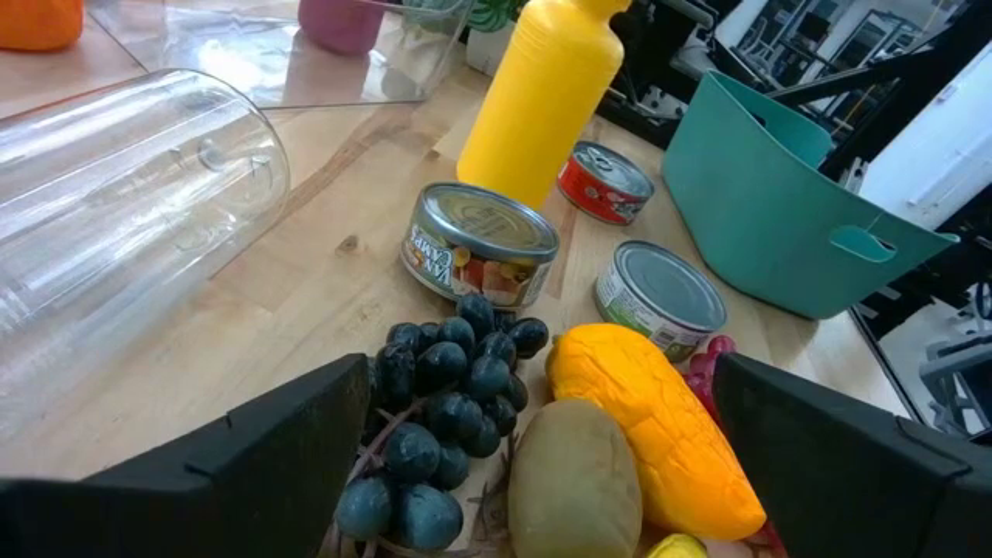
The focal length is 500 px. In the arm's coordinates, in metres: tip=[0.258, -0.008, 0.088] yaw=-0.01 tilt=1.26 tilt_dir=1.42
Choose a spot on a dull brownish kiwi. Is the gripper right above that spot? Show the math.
Dull brownish kiwi: at (574, 481)
Spot straight below the gripper: (439, 512)
Offset right in the image ≈ 0.046 m
Offset up in the image ≈ 0.017 m
Image right, in the arm's axes = (cos(yaw), sin(yaw)) = (cos(-0.01), sin(-0.01)) = (1.000, -0.010)
Image up, in the arm's axes = (-sin(yaw), cos(yaw)) = (0.010, 1.000)
Move = offset right × image right + offset up × image up = 0.046 × (1.000, -0.010) + 0.017 × (0.010, 1.000) = (0.046, 0.017) m
Target = tip + move = (0.258, -0.008) + (0.046, 0.017) = (0.304, 0.009) m
Distance to move = √(0.046² + 0.017²) = 0.049 m
Lined up (within 0.02 m)? 0.049 ≥ 0.02, so no
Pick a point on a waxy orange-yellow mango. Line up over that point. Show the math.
Waxy orange-yellow mango: at (659, 420)
Spot straight below the gripper: (439, 512)
Offset right in the image ≈ 0.089 m
Offset up in the image ≈ 0.053 m
Image right, in the arm's axes = (cos(yaw), sin(yaw)) = (cos(-0.01), sin(-0.01)) = (1.000, -0.010)
Image up, in the arm's axes = (-sin(yaw), cos(yaw)) = (0.010, 1.000)
Move = offset right × image right + offset up × image up = 0.089 × (1.000, -0.010) + 0.053 × (0.010, 1.000) = (0.090, 0.052) m
Target = tip + move = (0.258, -0.008) + (0.090, 0.052) = (0.348, 0.044) m
Distance to move = √(0.090² + 0.052²) = 0.104 m
Lined up before the move (within 0.02 m)? 0.104 ≥ 0.02, so no
